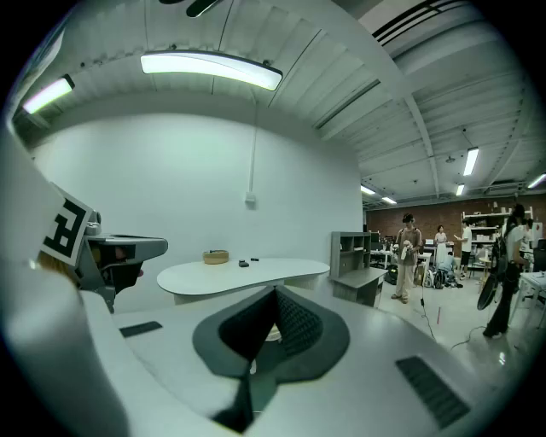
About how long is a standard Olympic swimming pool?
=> An Olympic swimming pool is 50 metres long.
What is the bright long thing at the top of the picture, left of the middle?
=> It is a long ceiling light that is switched on.
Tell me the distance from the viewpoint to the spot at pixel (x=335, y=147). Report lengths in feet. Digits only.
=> 6.0
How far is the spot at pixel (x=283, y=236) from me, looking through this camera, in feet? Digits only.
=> 4.5
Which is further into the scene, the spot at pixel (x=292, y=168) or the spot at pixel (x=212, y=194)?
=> spot at pixel (x=292, y=168)
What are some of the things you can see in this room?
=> There are white tables, a grey desk or cabinet unit, ceiling lights, shelves, a brick wall and several people.
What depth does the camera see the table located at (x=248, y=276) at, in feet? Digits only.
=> 2.4
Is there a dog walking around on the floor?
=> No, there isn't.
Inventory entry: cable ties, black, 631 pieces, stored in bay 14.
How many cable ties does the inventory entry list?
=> 631 pieces
